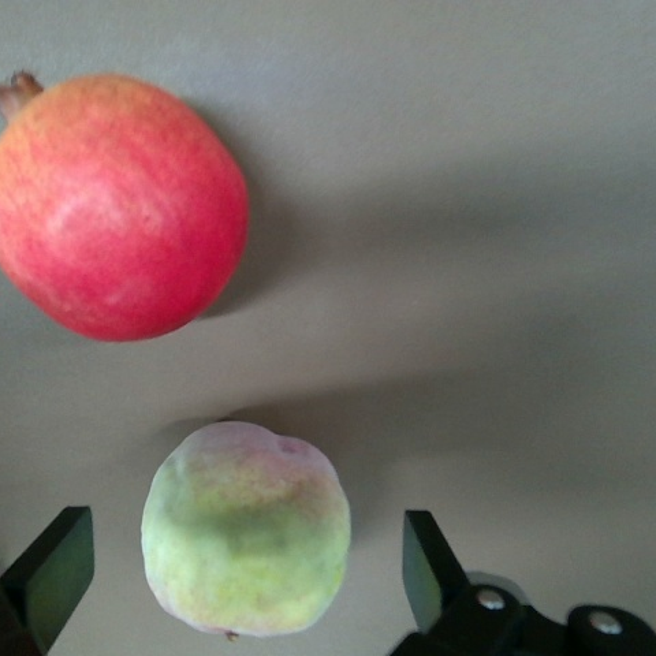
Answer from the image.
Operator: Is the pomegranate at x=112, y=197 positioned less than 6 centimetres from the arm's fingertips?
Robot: no
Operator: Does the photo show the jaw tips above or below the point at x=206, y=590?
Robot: above
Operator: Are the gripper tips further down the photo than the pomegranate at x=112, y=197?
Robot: yes
